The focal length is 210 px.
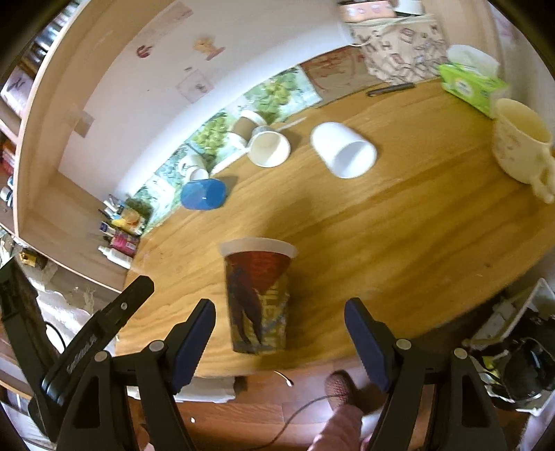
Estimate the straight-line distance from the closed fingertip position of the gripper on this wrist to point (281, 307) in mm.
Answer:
77

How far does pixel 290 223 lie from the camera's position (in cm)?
29.9

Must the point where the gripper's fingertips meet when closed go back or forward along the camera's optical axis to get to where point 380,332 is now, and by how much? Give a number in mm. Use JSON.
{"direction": "back", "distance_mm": 49}

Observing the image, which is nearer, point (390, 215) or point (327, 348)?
point (327, 348)

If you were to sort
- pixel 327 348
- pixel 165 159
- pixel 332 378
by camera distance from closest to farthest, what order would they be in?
pixel 327 348 < pixel 165 159 < pixel 332 378

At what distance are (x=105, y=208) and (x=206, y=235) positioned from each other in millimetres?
546

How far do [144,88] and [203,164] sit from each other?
278 millimetres

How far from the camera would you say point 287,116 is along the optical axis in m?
0.46

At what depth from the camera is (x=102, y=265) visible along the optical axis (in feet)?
1.70

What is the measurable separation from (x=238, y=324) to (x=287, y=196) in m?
0.21

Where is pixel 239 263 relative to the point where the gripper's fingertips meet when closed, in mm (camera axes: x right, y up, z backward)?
(-40, 19, -70)

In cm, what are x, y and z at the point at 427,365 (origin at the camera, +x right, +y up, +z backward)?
(5.9, -4.8, -6.1)

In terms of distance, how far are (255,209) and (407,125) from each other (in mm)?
297

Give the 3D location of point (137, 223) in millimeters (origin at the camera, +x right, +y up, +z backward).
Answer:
(-492, 74, -614)

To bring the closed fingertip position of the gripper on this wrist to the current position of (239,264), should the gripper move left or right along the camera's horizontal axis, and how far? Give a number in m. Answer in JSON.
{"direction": "left", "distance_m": 0.039}

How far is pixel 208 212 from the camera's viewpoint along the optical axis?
433 millimetres

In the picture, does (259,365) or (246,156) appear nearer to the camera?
(259,365)

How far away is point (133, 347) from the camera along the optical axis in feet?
1.30

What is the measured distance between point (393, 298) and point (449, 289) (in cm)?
6.0

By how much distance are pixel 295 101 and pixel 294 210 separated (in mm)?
346

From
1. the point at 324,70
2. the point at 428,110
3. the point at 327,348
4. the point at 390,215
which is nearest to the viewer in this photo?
the point at 327,348

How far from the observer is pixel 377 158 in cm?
26.7

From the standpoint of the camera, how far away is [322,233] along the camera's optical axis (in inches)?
10.39

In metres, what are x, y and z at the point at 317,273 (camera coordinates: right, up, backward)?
(0.043, -0.033, -0.244)

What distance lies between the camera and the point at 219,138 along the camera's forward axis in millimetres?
516

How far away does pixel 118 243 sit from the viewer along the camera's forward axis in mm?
560

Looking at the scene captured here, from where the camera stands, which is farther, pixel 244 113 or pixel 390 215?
pixel 244 113
